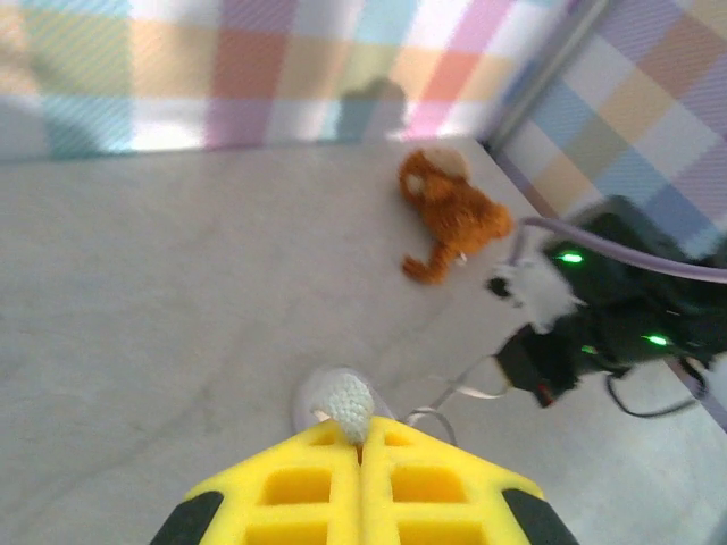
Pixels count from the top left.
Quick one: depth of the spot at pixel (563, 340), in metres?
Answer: ~0.382 metres
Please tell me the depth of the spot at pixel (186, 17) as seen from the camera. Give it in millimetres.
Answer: ~459 millimetres
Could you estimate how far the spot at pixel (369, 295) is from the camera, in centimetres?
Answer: ~55.4 centimetres
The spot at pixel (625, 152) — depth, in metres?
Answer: ~0.749 metres
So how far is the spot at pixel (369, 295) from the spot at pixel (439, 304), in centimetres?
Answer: ~9.9 centimetres
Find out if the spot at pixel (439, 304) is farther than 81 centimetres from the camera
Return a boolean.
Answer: False
